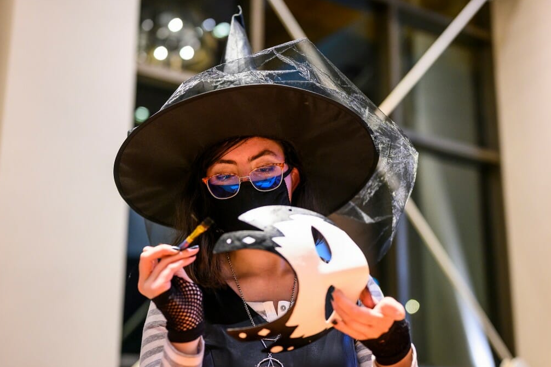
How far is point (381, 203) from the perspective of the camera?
138 cm

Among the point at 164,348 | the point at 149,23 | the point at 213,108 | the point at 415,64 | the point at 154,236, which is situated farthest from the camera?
the point at 415,64

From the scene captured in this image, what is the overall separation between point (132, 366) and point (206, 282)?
1334mm

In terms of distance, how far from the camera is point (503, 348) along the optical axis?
3.38m

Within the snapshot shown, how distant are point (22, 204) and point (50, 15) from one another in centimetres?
67

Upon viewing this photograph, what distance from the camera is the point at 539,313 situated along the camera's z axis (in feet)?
10.8

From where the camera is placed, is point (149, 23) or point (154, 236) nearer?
point (154, 236)

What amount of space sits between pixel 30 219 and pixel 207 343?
1.08 meters

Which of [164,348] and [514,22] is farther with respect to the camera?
[514,22]

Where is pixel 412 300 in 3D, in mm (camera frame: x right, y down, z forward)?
(730, 621, 3281)

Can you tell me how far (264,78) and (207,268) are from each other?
37 centimetres

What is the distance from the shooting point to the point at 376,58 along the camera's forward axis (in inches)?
135

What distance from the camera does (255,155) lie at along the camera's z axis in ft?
3.80

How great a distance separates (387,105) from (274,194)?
6.72ft

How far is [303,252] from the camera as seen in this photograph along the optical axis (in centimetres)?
88

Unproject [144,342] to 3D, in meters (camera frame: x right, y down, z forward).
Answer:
(-0.23, 0.28, 1.10)

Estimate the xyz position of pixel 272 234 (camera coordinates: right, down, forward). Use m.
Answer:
(0.00, 0.07, 0.89)

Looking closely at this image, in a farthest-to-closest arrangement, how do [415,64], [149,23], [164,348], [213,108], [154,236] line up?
[415,64]
[149,23]
[154,236]
[213,108]
[164,348]

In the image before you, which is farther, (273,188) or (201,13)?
(201,13)

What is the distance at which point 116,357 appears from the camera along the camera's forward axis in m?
2.03

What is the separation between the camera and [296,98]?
3.74 ft

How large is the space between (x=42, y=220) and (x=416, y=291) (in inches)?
81.7

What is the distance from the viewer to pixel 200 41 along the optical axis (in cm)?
287
